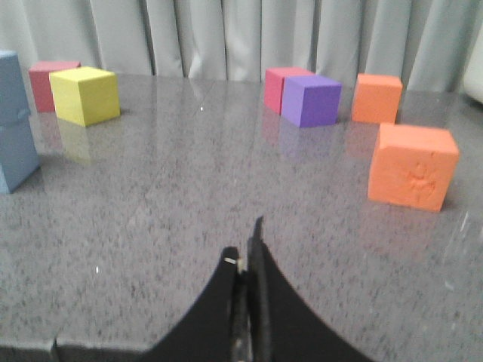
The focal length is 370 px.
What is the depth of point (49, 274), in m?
0.249
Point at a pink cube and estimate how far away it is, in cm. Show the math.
Pixel: (275, 75)
Edge pixels: (264, 102), (293, 67)
Span in pixels = √((293 − 264)² + (102 − 67)²) = 45 px
Actual span ≈ 7.1 cm
Depth = focal length × actual span / span in pixels = 370 × 7.1 / 45 = 58.4 cm
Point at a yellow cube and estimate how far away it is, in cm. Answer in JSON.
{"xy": [84, 90], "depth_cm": 47.5}
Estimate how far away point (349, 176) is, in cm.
39.5
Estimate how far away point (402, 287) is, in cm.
25.0
